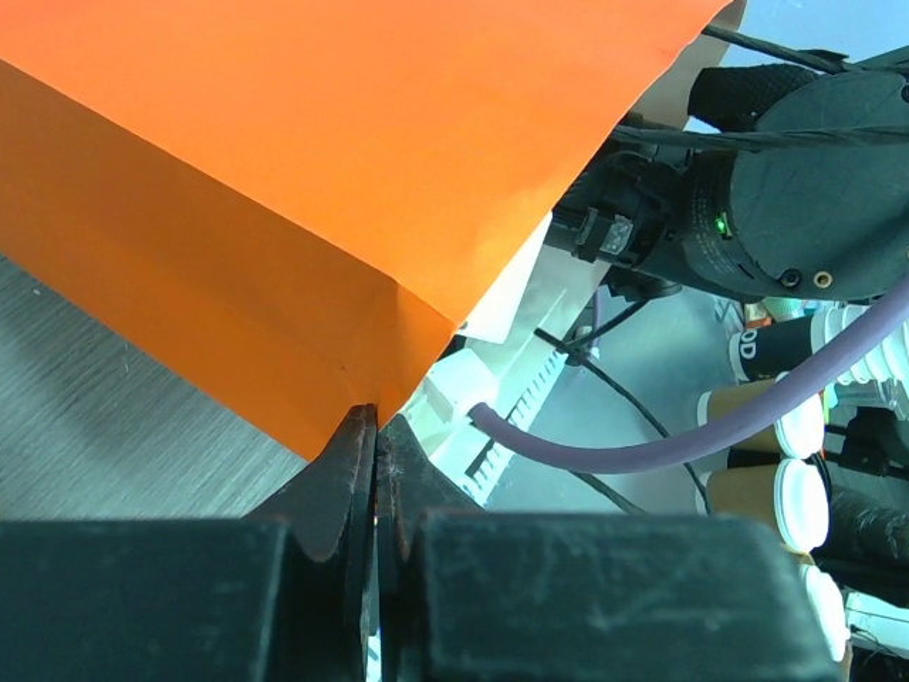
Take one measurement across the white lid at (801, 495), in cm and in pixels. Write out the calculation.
True size ≈ 8.9 cm
Edges: (801, 461), (801, 551)
Size in pixels = 551 - 461 = 90 px
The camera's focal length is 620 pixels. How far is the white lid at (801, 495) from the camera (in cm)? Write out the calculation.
Distance = focal length × true size / size in pixels = 620 × 8.9 / 90 = 61.3 cm
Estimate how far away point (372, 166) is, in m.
0.131
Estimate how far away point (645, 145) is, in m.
0.215
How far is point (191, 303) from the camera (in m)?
0.176
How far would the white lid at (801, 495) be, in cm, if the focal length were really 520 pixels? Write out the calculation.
Distance = focal length × true size / size in pixels = 520 × 8.9 / 90 = 51.4 cm
